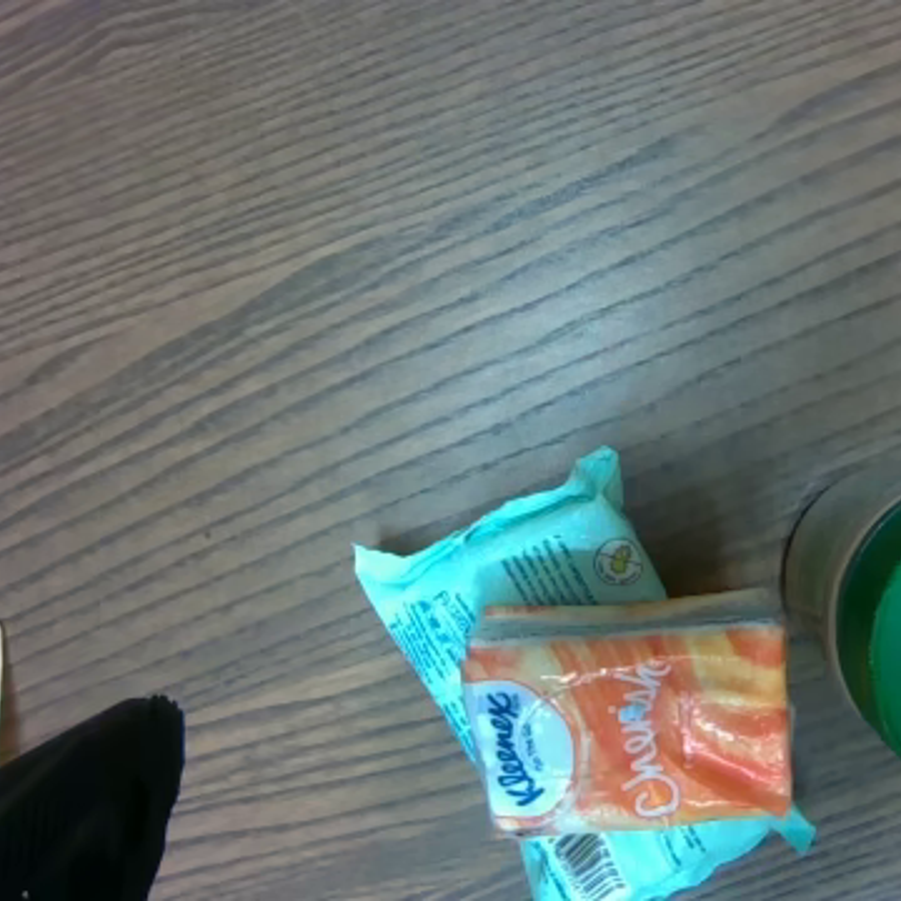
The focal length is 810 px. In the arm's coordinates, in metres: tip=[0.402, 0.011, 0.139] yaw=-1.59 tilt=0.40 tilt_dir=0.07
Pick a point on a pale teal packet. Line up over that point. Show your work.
Pale teal packet: pixel (549, 551)
Where the gripper would land: (590, 572)
Gap right in the picture ~ -0.011 m
Gap up in the picture ~ 0.005 m
Picture right, in the arm's axes = (cos(yaw), sin(yaw)) = (cos(-1.59), sin(-1.59)) = (-0.019, -1.000)
Picture up, in the arm's axes = (-sin(yaw), cos(yaw)) = (1.000, -0.019)
Move = gap right * picture right + gap up * picture up = -0.011 * (-0.019, -1.000) + 0.005 * (1.000, -0.019) = (0.005, 0.011) m
Goal = tip + move = (0.402, 0.011) + (0.005, 0.011) = (0.407, 0.022) m
Distance to move = sqrt(0.005**2 + 0.011**2) = 0.012 m
Lined up to begin with (within 0.02 m)? 0.012 < 0.02, so yes
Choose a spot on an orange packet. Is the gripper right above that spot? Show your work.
Orange packet: pixel (621, 692)
Where the gripper would land: (590, 572)
Gap right in the picture ~ 0.007 m
Gap up in the picture ~ -0.024 m
Picture right, in the arm's axes = (cos(yaw), sin(yaw)) = (cos(-1.59), sin(-1.59)) = (-0.019, -1.000)
Picture up, in the arm's axes = (-sin(yaw), cos(yaw)) = (1.000, -0.019)
Move = gap right * picture right + gap up * picture up = 0.007 * (-0.019, -1.000) + (-0.024) * (1.000, -0.019) = (-0.024, -0.007) m
Goal = tip + move = (0.402, 0.011) + (-0.024, -0.007) = (0.378, 0.004) m
Distance to move = sqrt((-0.024)**2 + (-0.007)**2) = 0.025 m
Lined up (within 0.02 m)? 0.025 >= 0.02, so no
